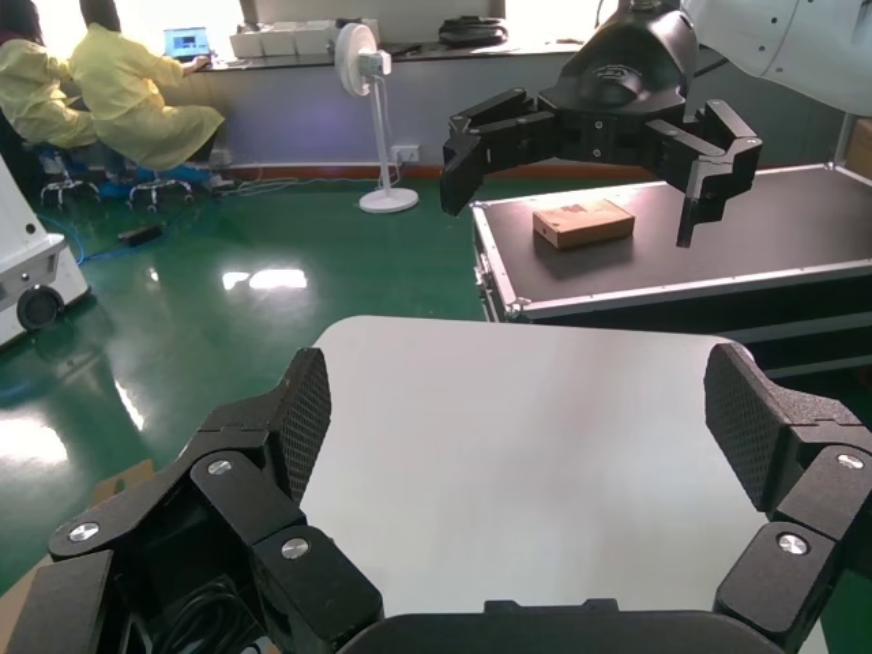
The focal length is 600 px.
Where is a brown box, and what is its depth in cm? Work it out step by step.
Pixel: (575, 225)
Edge pixels: (538, 232), (633, 216)
Span in the image = √((633 − 538)² + (232 − 216)²) = 96 px
Actual span ≈ 27.0 cm
Depth = focal length × actual span ÷ span in the image = 600 × 27.0 ÷ 96 = 168.8 cm
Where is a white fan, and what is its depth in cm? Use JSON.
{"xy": [363, 61], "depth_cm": 283.6}
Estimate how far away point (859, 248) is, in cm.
153.4
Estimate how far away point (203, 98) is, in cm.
353.0
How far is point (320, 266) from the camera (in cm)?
285.5
